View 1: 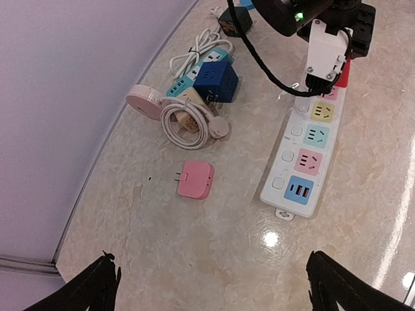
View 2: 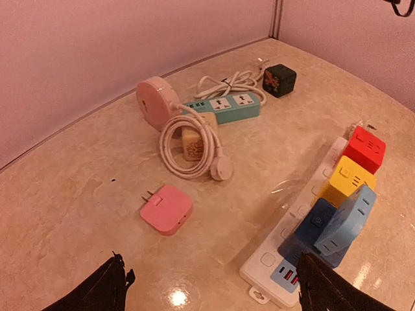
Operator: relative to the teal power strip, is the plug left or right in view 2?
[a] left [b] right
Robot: a
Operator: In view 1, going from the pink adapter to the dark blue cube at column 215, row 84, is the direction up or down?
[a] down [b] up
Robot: b
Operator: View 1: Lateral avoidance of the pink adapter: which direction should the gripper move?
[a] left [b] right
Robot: b
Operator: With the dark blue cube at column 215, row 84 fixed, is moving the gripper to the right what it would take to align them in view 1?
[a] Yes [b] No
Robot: a
